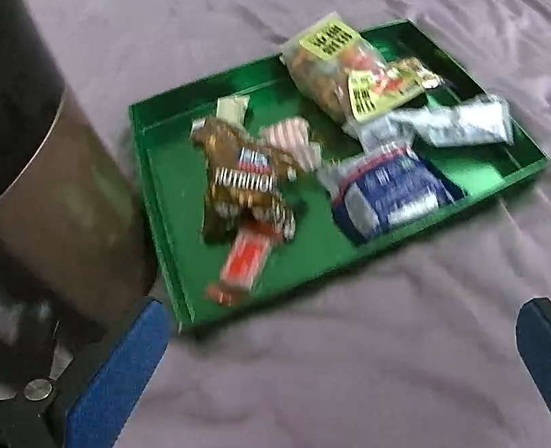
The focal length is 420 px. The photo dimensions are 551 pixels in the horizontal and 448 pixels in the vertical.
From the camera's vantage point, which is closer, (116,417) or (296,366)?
(116,417)

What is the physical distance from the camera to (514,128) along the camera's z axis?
299 millimetres

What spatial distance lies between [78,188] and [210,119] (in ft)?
0.36

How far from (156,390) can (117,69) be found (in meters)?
0.34

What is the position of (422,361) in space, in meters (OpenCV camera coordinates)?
(0.081, 0.081, 0.218)

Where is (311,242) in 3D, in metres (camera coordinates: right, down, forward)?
(0.025, 0.013, 0.294)

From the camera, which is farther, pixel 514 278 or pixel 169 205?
pixel 169 205

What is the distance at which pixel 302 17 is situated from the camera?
1.415ft

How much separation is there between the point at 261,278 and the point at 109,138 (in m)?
0.21

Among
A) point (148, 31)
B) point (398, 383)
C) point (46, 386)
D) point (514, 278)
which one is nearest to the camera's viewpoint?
point (46, 386)

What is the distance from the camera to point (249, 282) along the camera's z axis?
0.27m

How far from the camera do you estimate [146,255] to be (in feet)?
0.96

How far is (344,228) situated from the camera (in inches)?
11.56

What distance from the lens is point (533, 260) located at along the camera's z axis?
0.790ft

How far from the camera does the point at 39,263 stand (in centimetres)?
19.8

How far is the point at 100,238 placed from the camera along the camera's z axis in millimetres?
239

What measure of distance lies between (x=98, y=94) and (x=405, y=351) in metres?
0.38

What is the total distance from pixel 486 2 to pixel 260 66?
31.5 centimetres

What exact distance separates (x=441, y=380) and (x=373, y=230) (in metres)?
0.11

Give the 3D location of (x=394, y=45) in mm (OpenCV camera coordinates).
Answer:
(124, -191, 402)

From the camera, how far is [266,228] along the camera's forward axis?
293 millimetres

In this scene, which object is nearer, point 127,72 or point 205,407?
point 205,407

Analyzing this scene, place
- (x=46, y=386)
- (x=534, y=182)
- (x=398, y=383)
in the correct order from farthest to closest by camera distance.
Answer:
1. (x=534, y=182)
2. (x=398, y=383)
3. (x=46, y=386)
